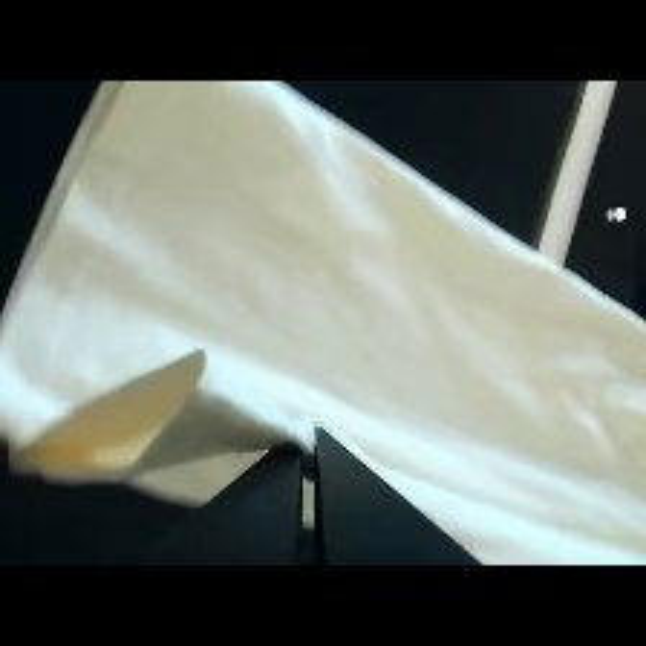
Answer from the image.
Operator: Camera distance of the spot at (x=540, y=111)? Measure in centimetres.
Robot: Roughly 40.9 cm from the viewpoint.
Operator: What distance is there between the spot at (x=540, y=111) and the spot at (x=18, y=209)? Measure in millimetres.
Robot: Roughly 298 mm in a straight line.
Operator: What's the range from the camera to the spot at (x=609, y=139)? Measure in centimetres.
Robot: It's roughly 43.6 cm from the lens.
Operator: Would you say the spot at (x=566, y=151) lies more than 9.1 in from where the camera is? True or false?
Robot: true
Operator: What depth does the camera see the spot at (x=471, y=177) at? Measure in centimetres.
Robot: 38.7 cm.
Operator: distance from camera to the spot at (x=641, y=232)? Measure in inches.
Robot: Somewhere near 17.7 in.
